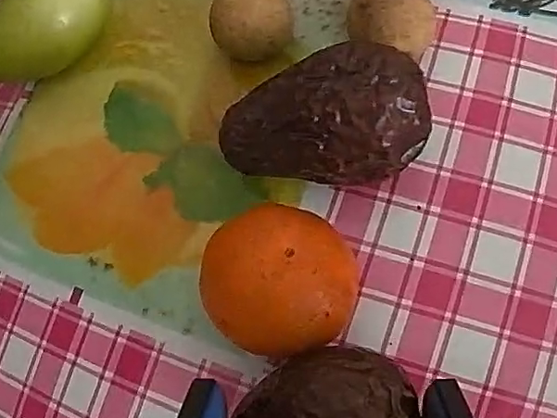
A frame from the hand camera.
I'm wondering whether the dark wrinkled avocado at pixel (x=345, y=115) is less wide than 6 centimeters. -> yes
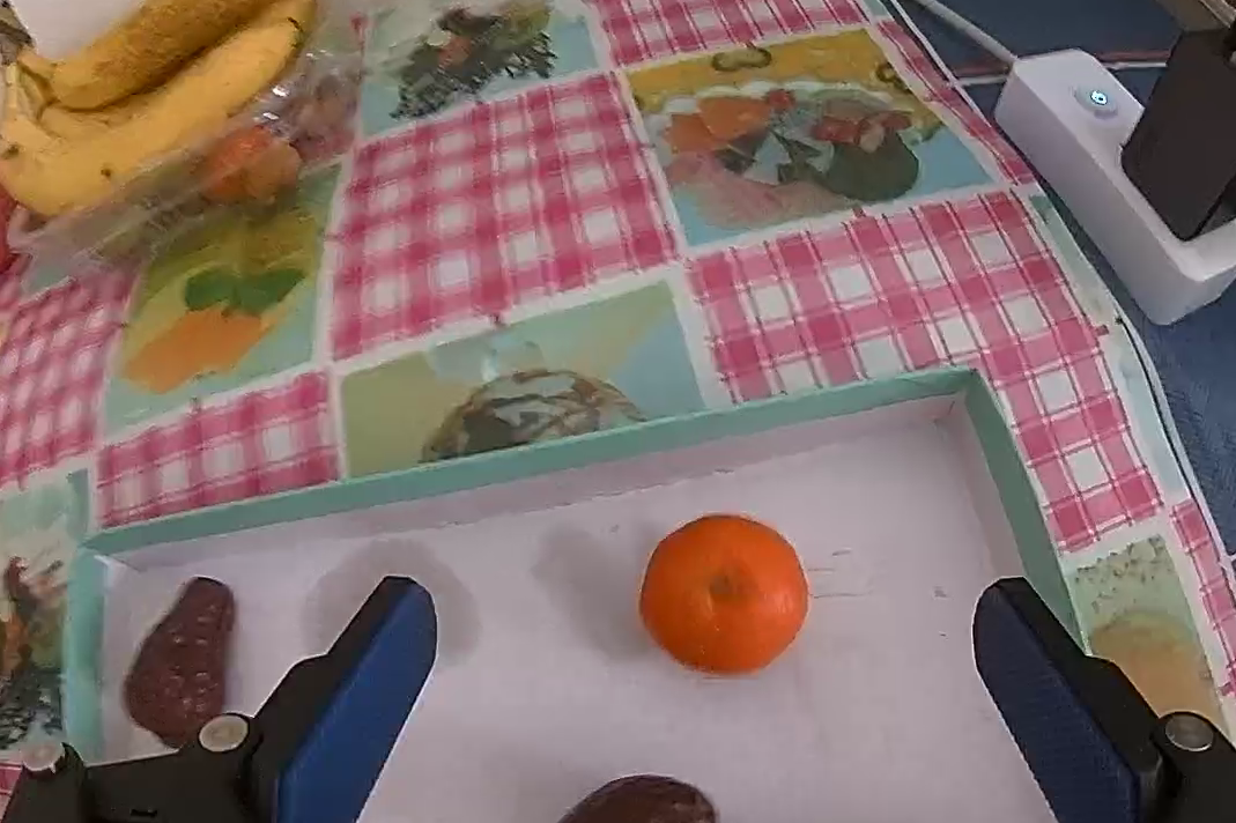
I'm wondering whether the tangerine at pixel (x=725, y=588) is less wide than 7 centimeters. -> yes
